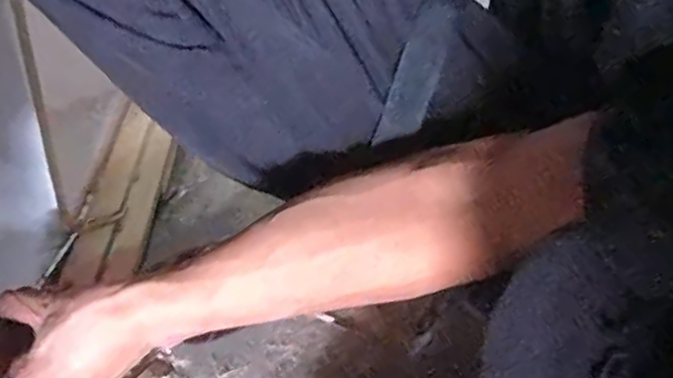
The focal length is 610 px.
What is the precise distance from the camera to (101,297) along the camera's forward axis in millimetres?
375

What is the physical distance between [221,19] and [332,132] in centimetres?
9.5

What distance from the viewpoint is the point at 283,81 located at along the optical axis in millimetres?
363

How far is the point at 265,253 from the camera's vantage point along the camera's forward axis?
0.346 m

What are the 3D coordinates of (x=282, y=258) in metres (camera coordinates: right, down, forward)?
(-0.030, 0.039, 0.342)

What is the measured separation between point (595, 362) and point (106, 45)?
30.2 cm

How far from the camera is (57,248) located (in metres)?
0.532

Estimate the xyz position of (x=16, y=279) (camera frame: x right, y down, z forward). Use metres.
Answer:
(-0.285, 0.081, 0.522)

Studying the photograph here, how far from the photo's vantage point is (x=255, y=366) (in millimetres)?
502

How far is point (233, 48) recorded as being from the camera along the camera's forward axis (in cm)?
34.9

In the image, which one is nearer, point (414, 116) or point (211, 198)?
point (414, 116)

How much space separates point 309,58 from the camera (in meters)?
0.352

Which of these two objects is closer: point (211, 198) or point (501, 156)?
point (501, 156)

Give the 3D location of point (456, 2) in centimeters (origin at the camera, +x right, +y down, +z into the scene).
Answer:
(6.7, -10.5, 35.9)

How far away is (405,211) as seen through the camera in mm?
316

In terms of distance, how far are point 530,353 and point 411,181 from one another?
135 mm

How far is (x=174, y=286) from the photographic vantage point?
36.2 cm

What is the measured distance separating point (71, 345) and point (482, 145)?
10.91 inches

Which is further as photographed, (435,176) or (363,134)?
(363,134)

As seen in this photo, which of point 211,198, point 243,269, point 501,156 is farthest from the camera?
point 211,198

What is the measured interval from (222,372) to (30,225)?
8.55 inches

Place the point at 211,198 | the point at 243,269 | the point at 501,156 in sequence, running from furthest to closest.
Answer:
the point at 211,198, the point at 243,269, the point at 501,156

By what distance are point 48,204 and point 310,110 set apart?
291mm
